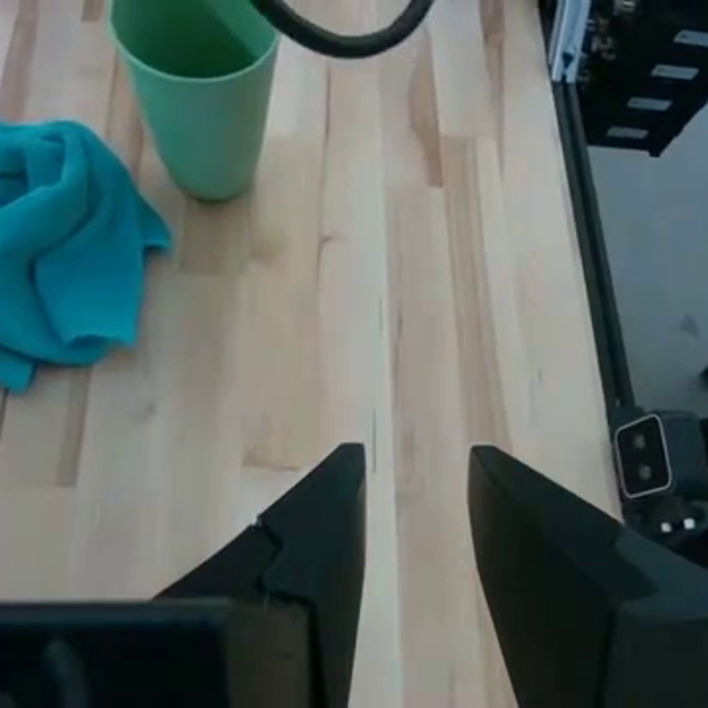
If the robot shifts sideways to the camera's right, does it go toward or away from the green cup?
away from
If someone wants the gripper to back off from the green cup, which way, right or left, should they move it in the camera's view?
right
